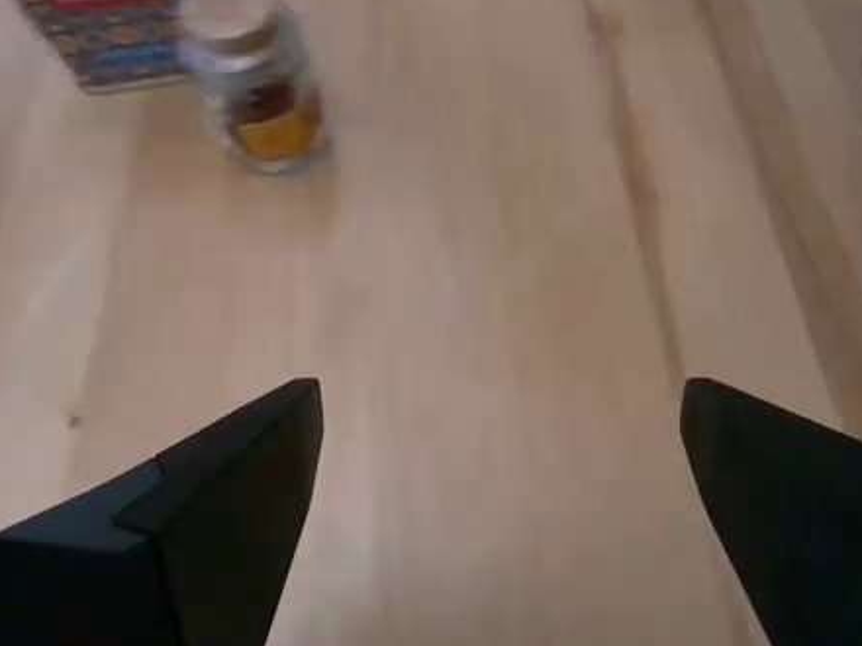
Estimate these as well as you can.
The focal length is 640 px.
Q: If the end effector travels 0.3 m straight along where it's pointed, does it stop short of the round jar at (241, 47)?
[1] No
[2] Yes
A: 1
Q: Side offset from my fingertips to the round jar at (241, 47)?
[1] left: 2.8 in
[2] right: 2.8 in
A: 1
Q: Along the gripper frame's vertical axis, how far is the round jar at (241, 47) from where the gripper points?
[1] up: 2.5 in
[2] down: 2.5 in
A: 1
